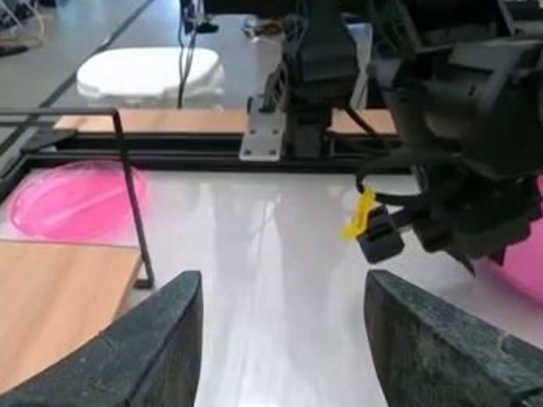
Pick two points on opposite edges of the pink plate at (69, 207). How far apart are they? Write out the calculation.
Physical size ≈ 13.7 cm
Edges: (8, 217), (128, 192)
Apparent size = √((128 − 8)² + (217 − 192)²) = 123 px
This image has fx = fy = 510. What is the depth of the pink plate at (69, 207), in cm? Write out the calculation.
Depth = focal length × physical size / apparent size = 510 × 13.7 / 123 = 56.8 cm
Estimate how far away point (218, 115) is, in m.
0.740
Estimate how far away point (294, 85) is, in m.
0.572
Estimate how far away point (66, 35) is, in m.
3.785
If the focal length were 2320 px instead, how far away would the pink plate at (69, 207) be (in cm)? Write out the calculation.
Depth = focal length × physical size / apparent size = 2320 × 13.7 / 123 = 258.4 cm
